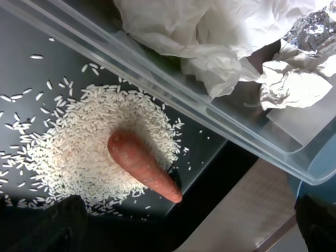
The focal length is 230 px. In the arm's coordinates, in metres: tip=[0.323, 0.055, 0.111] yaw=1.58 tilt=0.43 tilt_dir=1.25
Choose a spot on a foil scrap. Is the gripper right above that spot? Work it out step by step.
Foil scrap: at (324, 25)
Where the gripper would land: (130, 92)
Error right in the image: about 0.122 m
Error up in the image: about 0.055 m
Image right, in the arm's axes = (cos(yaw), sin(yaw)) = (cos(1.58), sin(1.58)) = (-0.009, 1.000)
Image up, in the arm's axes = (-sin(yaw), cos(yaw)) = (-1.000, -0.009)
Move = error right * image right + error up * image up = 0.122 * (-0.009, 1.000) + 0.055 * (-1.000, -0.009) = (-0.056, 0.122) m
New position = tip + move = (0.323, 0.055) + (-0.056, 0.122) = (0.267, 0.177) m
Distance to move = sqrt((-0.056)^2 + 0.122^2) = 0.134 m
Lined up (within 0.02 m)? 0.134 >= 0.02, so no
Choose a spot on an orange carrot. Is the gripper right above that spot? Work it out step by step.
Orange carrot: at (142, 166)
Where the gripper would land: (130, 92)
Error right in the image: about -0.003 m
Error up in the image: about -0.054 m
Image right, in the arm's axes = (cos(yaw), sin(yaw)) = (cos(1.58), sin(1.58)) = (-0.009, 1.000)
Image up, in the arm's axes = (-sin(yaw), cos(yaw)) = (-1.000, -0.009)
Move = error right * image right + error up * image up = -0.003 * (-0.009, 1.000) + (-0.054) * (-1.000, -0.009) = (0.054, -0.003) m
New position = tip + move = (0.323, 0.055) + (0.054, -0.003) = (0.377, 0.052) m
Distance to move = sqrt(0.054^2 + (-0.003)^2) = 0.054 m
Lined up (within 0.02 m)? 0.054 >= 0.02, so no
